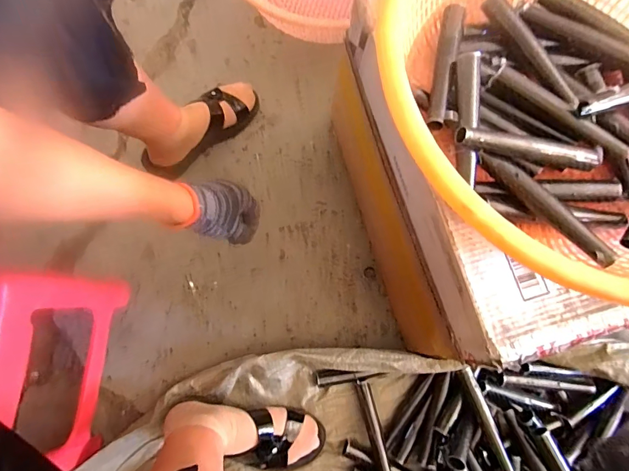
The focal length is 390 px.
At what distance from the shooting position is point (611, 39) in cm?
40.3

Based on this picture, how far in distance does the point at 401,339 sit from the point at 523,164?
0.366 metres

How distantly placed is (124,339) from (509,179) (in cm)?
62.1

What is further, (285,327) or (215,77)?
(215,77)

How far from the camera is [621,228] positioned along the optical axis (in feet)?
1.294

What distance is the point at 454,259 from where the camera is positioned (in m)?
0.401

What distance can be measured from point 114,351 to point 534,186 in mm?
651

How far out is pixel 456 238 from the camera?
40.1cm

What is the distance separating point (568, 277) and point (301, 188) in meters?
0.504

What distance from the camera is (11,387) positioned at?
42.9 centimetres

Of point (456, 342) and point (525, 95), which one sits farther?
point (456, 342)

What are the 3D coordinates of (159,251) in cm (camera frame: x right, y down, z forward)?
(-26.6, 2.7, 67.1)

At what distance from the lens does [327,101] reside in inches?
29.23

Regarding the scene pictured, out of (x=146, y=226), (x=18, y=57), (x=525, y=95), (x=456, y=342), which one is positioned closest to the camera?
(x=18, y=57)

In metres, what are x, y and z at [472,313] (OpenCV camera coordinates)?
(0.157, 0.077, 0.392)

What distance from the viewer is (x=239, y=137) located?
723 millimetres

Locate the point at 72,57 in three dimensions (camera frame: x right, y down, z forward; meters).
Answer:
(-0.219, -0.161, 0.349)

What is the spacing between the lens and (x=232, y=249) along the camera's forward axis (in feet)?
2.274

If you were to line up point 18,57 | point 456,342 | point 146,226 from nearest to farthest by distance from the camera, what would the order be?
point 18,57
point 456,342
point 146,226

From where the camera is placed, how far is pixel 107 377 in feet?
2.079

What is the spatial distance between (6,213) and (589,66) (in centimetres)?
56.2

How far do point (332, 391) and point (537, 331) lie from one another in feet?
1.161

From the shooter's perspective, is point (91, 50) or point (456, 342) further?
point (456, 342)
